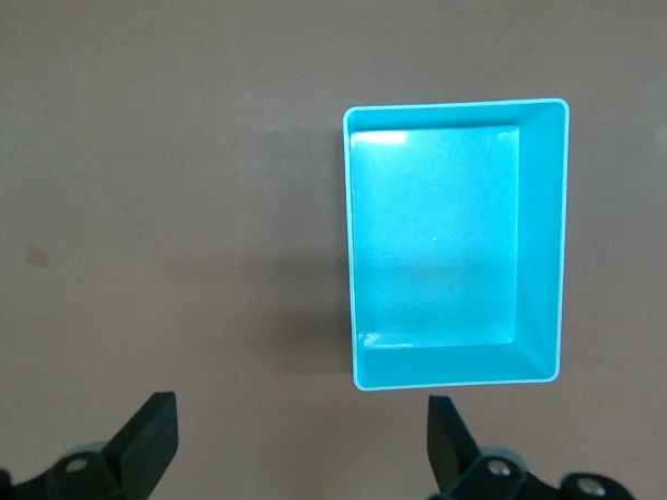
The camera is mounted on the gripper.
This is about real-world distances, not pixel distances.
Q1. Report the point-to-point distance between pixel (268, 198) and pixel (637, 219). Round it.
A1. About 49 centimetres.

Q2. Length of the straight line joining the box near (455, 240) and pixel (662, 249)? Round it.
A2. About 28 centimetres.

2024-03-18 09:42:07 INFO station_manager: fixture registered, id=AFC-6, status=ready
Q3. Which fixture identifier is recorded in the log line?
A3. The recorded fixture identifier is AFC-6.

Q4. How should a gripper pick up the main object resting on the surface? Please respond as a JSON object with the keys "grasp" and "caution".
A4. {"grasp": "Grip one of the side walls at the rim, with one finger inside and one outside.", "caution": "Use moderate force to avoid bending the wall, and keep the object level while lifting."}

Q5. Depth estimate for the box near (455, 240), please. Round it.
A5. About 57 centimetres.

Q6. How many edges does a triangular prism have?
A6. Nine edges

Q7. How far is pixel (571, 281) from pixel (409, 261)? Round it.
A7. About 22 centimetres.

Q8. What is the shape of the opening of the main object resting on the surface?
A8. The opening is rectangular with rounded corners.

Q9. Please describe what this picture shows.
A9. The picture shows an empty bright blue container on a plain greyish-brown surface, with two black gripper fingers visible at the bottom edge.

